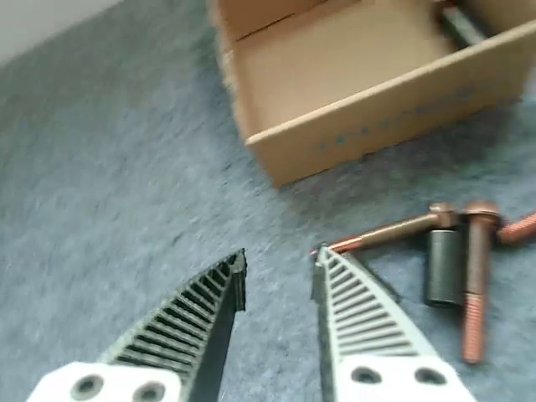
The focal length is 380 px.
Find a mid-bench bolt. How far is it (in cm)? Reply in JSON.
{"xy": [387, 235], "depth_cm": 19.4}
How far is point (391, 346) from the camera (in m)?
0.082
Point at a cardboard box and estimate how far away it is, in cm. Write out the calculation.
Location: (377, 135)
Edge pixels: (229, 93), (519, 93)
Span in pixels = 519 - 229 = 290 px
Physical span: about 16.1 cm
Depth = focal length * physical span / span in pixels = 380 * 16.1 / 290 = 21.1 cm
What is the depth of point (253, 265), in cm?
22.1
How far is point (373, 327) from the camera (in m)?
0.088
